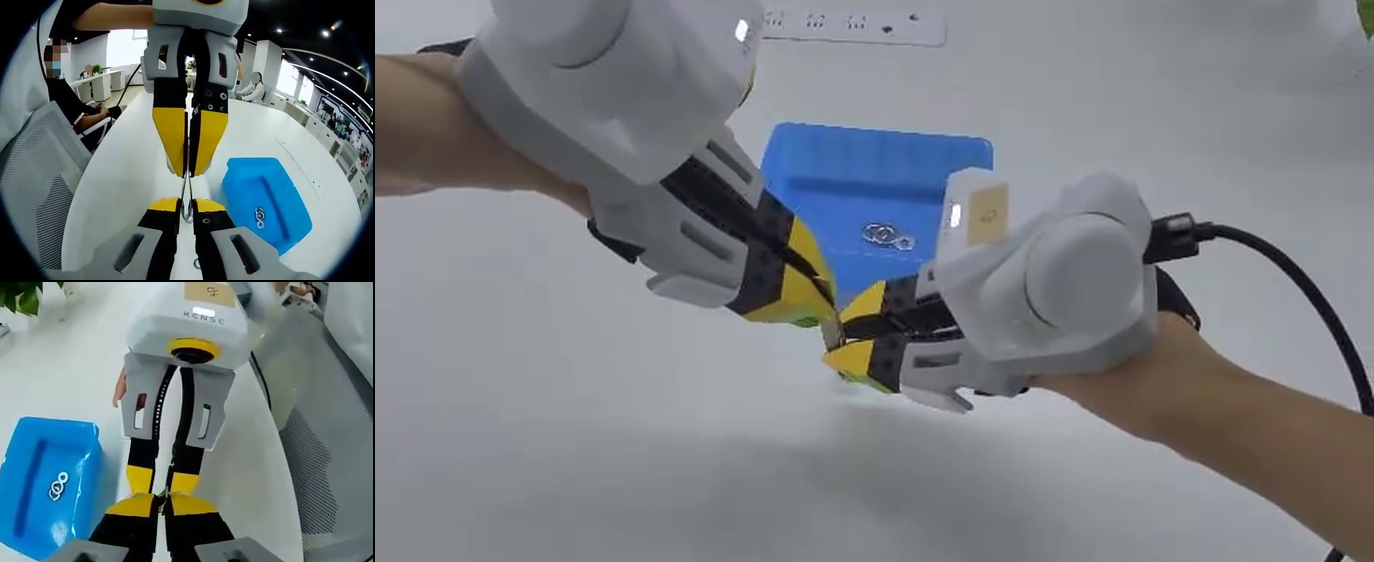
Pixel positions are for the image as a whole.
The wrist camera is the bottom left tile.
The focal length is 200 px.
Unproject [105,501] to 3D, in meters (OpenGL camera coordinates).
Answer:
(-0.094, -0.098, -0.209)

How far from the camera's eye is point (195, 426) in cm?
14.8

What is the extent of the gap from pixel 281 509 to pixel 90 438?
0.266m

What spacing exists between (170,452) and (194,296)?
0.682 feet

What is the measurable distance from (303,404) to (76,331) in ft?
1.746

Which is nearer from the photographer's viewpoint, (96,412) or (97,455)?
(97,455)

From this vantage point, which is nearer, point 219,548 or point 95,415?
point 219,548

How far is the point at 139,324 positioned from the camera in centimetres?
8.6

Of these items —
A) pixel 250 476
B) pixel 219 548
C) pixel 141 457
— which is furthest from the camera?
pixel 250 476

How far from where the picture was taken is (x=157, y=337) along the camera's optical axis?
90 millimetres

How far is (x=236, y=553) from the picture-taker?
55 millimetres

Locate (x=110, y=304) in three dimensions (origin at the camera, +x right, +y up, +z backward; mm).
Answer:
(-230, 371, -506)

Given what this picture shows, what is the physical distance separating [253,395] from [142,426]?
0.252m

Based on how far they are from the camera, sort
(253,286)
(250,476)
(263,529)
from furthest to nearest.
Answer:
1. (250,476)
2. (263,529)
3. (253,286)

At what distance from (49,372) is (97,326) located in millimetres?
187

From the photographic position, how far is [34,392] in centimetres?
28.1

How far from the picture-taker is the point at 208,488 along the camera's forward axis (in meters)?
0.237

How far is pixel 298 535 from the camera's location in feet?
0.676

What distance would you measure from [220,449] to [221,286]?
0.715 ft

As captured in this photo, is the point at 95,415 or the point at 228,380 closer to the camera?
the point at 228,380

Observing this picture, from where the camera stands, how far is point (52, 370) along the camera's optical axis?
31.8 cm

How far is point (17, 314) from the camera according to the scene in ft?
1.553

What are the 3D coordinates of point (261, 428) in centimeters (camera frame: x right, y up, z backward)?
(11.9, -1.2, -29.8)
